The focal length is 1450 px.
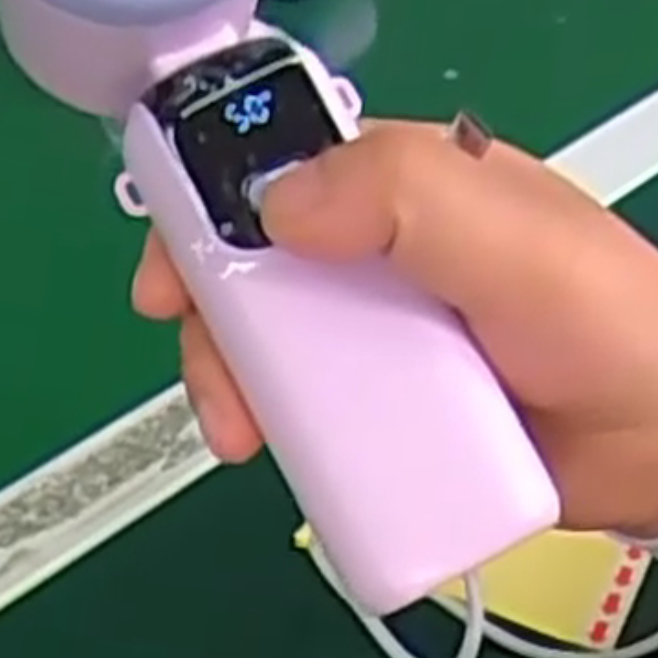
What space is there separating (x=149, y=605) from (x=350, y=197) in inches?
8.55

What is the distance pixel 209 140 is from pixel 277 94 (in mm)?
16

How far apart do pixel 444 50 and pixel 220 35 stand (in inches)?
26.05

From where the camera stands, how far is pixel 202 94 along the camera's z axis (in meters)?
0.266

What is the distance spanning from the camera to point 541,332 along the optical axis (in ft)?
0.853

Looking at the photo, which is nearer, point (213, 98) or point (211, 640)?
point (213, 98)

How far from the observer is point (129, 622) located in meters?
0.422

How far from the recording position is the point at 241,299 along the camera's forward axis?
256 mm

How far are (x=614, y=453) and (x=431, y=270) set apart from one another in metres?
0.063

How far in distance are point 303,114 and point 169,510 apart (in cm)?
21.6

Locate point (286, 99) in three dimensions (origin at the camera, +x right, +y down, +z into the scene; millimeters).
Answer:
(-8, -42, 267)

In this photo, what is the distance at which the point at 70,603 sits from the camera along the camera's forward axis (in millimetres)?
425

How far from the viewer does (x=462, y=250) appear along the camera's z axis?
0.249 m

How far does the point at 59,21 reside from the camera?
0.260 metres

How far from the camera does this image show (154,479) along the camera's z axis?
470 mm

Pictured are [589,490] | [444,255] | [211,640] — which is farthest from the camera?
[211,640]

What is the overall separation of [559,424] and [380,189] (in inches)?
2.61

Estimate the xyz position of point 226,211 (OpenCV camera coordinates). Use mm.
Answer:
(-18, -21, 258)

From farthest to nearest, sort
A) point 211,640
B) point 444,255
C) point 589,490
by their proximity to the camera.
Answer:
point 211,640 → point 589,490 → point 444,255

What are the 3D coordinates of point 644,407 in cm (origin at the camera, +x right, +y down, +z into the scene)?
(5.9, 1.5, 27.8)

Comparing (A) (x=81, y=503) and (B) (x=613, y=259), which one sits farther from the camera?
(A) (x=81, y=503)

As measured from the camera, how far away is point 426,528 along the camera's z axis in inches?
10.09
